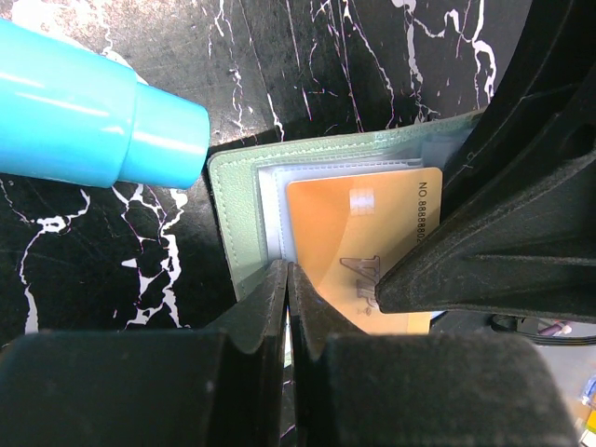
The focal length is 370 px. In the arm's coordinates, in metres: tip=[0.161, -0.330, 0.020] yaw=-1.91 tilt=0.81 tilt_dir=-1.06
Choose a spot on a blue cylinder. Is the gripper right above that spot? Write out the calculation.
Blue cylinder: pixel (81, 123)
Where the gripper would land: (278, 265)
Error right in the image ≈ -0.067 m
Error up in the image ≈ 0.059 m
Image right, in the arm's axes = (cos(yaw), sin(yaw)) = (cos(-1.91), sin(-1.91)) = (-0.333, -0.943)
Image up, in the arm's axes = (-sin(yaw), cos(yaw)) = (0.943, -0.333)
Move = error right × image right + error up × image up = -0.067 × (-0.333, -0.943) + 0.059 × (0.943, -0.333) = (0.078, 0.044) m
Goal = tip + move = (0.161, -0.330) + (0.078, 0.044) = (0.239, -0.286) m
Length of the move = √(0.078² + 0.044²) = 0.090 m
Lined up (within 0.02 m)? 0.090 ≥ 0.02, so no
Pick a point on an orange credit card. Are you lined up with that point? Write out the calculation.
Orange credit card: pixel (357, 223)
Where the gripper would land: (278, 265)
Error right in the image ≈ 0.015 m
Error up in the image ≈ 0.023 m
Image right, in the arm's axes = (cos(yaw), sin(yaw)) = (cos(-1.91), sin(-1.91)) = (-0.333, -0.943)
Image up, in the arm's axes = (-sin(yaw), cos(yaw)) = (0.943, -0.333)
Move = error right × image right + error up × image up = 0.015 × (-0.333, -0.943) + 0.023 × (0.943, -0.333) = (0.017, -0.022) m
Goal = tip + move = (0.161, -0.330) + (0.017, -0.022) = (0.178, -0.352) m
Length of the move = √(0.017² + (-0.022)²) = 0.028 m
Lined up (within 0.02 m)? 0.028 ≥ 0.02, so no
